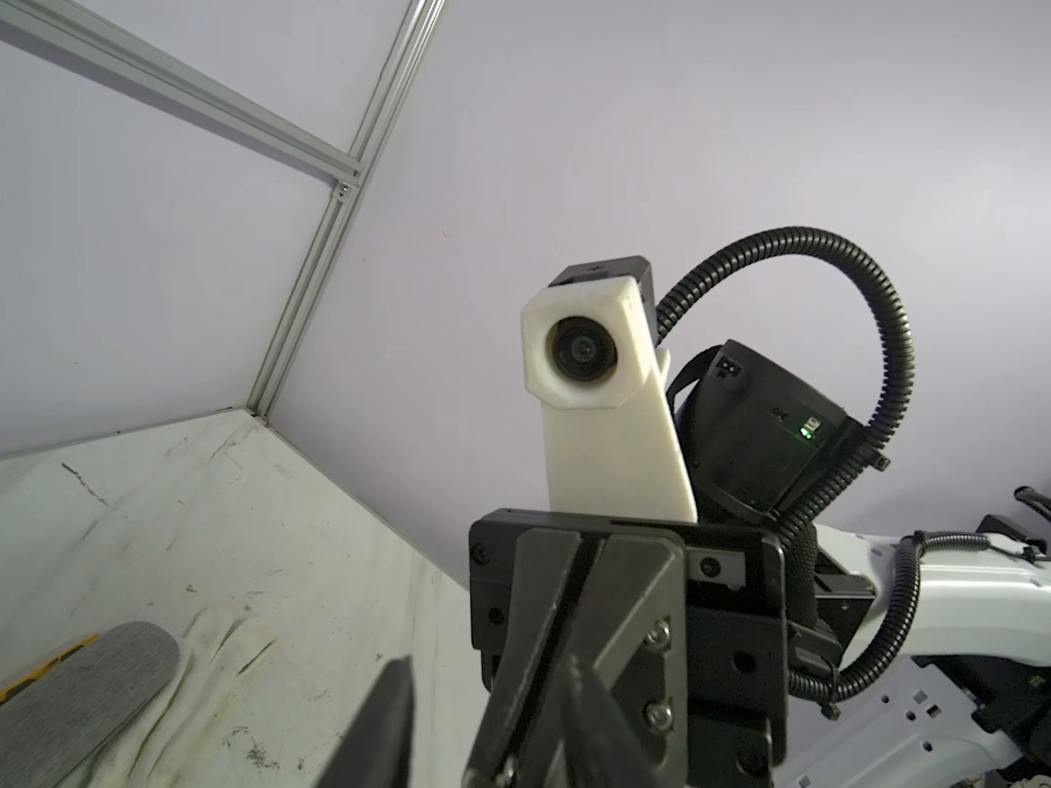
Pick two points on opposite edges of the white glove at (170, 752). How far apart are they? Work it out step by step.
Actual size ~ 6.1 cm
Opposite edges: (130, 725), (201, 774)
Size in pixels = sqrt((201 - 130)**2 + (774 - 725)**2) = 86 px
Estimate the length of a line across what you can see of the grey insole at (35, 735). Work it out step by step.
Actual size ~ 6.0 cm
Opposite edges: (6, 702), (69, 772)
Size in pixels = sqrt((69 - 6)**2 + (772 - 702)**2) = 94 px
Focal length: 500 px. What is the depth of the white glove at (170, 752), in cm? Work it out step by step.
Depth = focal length * actual size / size in pixels = 500 * 6.1 / 86 = 35.5 cm
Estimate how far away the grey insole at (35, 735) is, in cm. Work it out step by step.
Depth = focal length * actual size / size in pixels = 500 * 6.0 / 94 = 31.9 cm
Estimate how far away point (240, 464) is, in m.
0.685
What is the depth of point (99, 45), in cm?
38.6
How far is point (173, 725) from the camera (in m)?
0.379
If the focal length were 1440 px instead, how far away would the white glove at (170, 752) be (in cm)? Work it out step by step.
Depth = focal length * actual size / size in pixels = 1440 * 6.1 / 86 = 102.1 cm
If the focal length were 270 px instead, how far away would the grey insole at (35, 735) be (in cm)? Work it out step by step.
Depth = focal length * actual size / size in pixels = 270 * 6.0 / 94 = 17.2 cm
